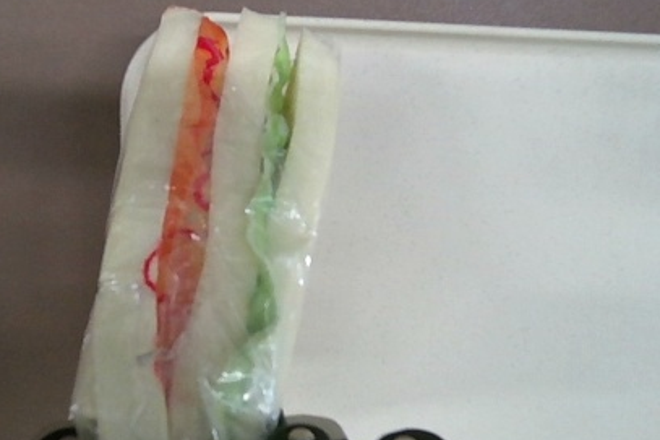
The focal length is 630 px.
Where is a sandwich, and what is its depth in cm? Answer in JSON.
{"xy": [229, 137], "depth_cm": 14.5}
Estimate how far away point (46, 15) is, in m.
0.24
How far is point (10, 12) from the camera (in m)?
0.24
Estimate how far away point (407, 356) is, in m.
0.27
